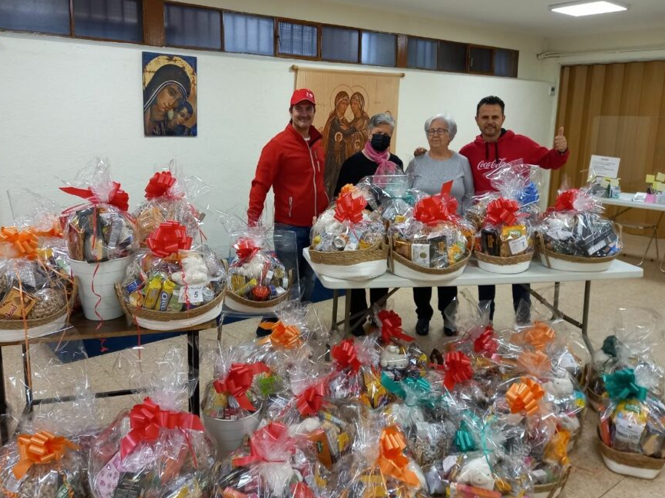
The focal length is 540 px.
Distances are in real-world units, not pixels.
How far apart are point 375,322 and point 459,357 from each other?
59 centimetres

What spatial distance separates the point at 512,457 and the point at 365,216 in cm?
100

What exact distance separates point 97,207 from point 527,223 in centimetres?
176

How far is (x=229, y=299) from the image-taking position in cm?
224

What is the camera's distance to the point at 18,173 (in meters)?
3.38

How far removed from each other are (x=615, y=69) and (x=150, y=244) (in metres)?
6.76

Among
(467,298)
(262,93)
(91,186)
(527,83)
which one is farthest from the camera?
(527,83)

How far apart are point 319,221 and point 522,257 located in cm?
87

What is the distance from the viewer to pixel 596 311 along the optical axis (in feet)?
13.4

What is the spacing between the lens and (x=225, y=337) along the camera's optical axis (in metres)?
3.40

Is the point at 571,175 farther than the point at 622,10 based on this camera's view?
Yes

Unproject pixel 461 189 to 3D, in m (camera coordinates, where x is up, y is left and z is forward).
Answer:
(0.32, -0.68, 2.87)

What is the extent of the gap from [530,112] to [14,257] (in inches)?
257

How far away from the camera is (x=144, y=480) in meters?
1.57

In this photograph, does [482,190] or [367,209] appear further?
[482,190]

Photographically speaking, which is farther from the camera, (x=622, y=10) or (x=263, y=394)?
(x=622, y=10)

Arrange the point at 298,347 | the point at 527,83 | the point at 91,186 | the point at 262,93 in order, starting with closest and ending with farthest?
the point at 91,186 → the point at 298,347 → the point at 262,93 → the point at 527,83

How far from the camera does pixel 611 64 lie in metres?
6.69

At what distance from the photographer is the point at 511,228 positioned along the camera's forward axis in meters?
2.27

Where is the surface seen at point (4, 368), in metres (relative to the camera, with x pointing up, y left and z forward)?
(-0.65, 1.79, 2.87)

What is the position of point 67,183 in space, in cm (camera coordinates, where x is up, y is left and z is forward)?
(45, 179, 355)

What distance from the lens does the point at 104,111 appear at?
3673 millimetres

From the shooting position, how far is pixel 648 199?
525 cm
